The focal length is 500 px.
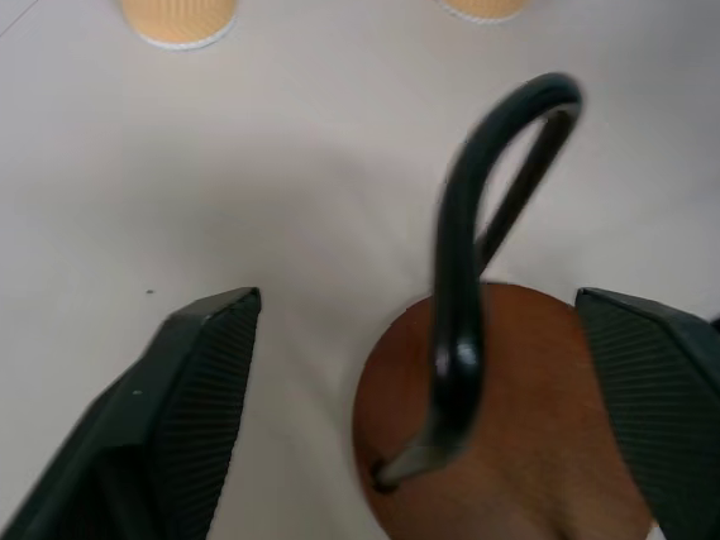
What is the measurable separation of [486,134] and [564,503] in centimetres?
14.6

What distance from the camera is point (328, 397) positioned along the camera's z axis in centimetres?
18.6

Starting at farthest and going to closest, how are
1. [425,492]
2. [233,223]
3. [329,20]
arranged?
1. [329,20]
2. [233,223]
3. [425,492]

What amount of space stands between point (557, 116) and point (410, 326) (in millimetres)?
116

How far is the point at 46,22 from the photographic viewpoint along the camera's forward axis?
0.267 m

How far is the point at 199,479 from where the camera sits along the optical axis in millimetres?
71

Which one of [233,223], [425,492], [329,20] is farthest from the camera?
[329,20]

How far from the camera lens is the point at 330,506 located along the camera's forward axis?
0.168 meters

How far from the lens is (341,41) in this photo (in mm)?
266

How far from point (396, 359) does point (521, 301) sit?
0.054 metres

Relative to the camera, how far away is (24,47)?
259 mm

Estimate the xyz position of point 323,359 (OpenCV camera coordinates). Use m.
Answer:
(-0.014, 0.034, 0.192)

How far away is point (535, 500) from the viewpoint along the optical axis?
6.53 inches

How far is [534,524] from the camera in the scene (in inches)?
6.42

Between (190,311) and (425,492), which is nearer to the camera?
(190,311)

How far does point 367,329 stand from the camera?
19.8 cm

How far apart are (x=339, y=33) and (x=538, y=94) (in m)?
0.222

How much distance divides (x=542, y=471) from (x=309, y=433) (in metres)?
0.081

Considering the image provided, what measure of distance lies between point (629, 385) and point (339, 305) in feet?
0.428

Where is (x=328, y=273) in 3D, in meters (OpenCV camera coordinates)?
(-0.013, 0.002, 0.207)

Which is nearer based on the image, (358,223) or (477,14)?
(358,223)

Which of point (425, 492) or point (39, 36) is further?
point (39, 36)

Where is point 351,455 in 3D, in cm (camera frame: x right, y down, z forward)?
(-0.3, 6.6, 17.7)
